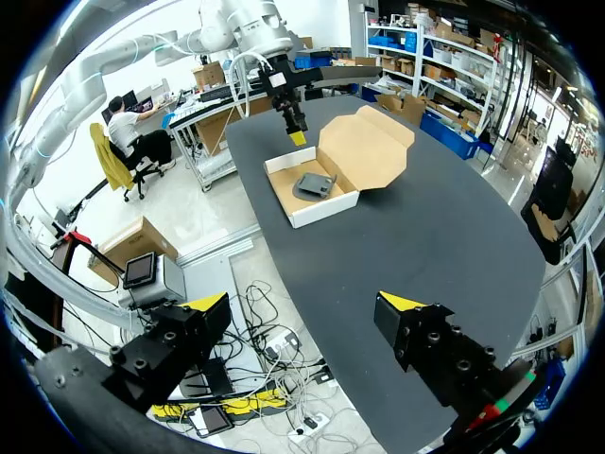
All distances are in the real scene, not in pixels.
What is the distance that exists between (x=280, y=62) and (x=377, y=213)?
1.196 ft

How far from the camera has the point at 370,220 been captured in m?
0.39

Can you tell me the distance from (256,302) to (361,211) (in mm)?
843

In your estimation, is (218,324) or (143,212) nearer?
(218,324)

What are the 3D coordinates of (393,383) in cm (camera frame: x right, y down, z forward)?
(13.4, 23.4, 20.8)

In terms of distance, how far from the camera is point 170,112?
5.900 ft

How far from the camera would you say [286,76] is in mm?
298

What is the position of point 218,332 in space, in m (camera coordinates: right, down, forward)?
(-0.047, 0.057, 0.091)

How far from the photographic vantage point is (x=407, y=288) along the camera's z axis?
0.982ft

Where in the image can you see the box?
[364, 152]

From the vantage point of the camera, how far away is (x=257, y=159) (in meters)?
0.56

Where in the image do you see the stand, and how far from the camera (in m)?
[315, 183], 0.437 m

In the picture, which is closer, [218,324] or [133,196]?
[218,324]

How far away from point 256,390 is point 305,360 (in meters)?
0.29

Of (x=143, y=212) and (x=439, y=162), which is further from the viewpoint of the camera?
(x=143, y=212)

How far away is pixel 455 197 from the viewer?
41.3cm

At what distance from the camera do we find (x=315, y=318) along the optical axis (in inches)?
11.32

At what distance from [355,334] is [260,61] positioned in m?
0.48

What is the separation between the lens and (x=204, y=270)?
3.568 feet
